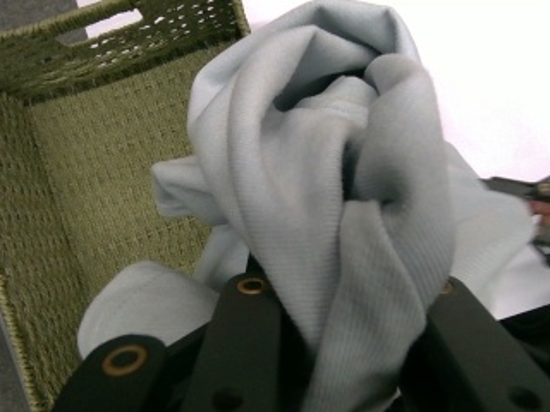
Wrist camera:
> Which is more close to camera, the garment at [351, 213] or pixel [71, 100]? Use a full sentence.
Of the garment at [351, 213] and pixel [71, 100], nearest the camera position is the garment at [351, 213].
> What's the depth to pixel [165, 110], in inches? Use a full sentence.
The distance from the camera to pixel [165, 110] is 16 in.
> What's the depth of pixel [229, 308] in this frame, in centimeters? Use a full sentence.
The range from the camera to pixel [229, 308] is 7 cm.
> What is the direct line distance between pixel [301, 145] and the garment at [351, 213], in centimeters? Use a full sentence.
The distance from pixel [301, 145] to the garment at [351, 213] is 2 cm.
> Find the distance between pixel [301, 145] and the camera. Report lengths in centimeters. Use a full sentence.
The camera is separated from pixel [301, 145] by 8 cm.
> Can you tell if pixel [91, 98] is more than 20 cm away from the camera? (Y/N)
Y
